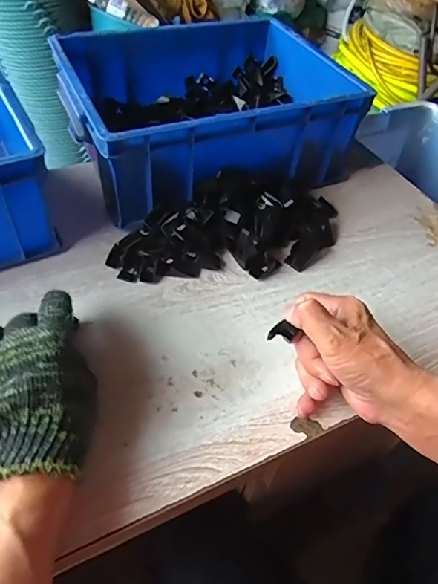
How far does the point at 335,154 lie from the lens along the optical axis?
0.600 m

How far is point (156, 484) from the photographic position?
1.131 ft

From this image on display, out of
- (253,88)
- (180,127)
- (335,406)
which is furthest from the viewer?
(253,88)

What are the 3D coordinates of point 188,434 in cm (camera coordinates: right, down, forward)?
(-2.6, 11.9, 37.3)

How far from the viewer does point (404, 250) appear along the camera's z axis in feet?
1.774

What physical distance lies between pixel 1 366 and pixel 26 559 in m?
0.127

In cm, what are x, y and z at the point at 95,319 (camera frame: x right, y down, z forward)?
(-12.3, 2.8, 44.3)

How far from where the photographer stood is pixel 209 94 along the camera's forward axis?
67.9 centimetres

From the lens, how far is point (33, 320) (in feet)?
1.200

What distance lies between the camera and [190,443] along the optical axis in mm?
368

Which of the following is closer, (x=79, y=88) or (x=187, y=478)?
(x=187, y=478)

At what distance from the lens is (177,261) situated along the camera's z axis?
49.3cm

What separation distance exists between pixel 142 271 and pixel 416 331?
0.295 m

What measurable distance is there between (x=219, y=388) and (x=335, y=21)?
2.678 meters

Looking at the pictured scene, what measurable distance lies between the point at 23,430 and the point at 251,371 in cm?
20.0

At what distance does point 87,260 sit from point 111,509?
0.866 ft

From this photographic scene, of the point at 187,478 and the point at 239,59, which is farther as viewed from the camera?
the point at 239,59

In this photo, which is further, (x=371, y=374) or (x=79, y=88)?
(x=79, y=88)

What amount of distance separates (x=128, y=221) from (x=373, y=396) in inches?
13.12

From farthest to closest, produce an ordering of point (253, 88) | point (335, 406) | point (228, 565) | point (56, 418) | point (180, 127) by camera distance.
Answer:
point (253, 88) → point (228, 565) → point (180, 127) → point (335, 406) → point (56, 418)

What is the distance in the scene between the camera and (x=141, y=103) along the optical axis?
661 millimetres

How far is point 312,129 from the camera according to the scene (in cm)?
54.8

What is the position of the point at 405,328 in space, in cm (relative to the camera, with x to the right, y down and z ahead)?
(19.4, 3.8, 46.5)
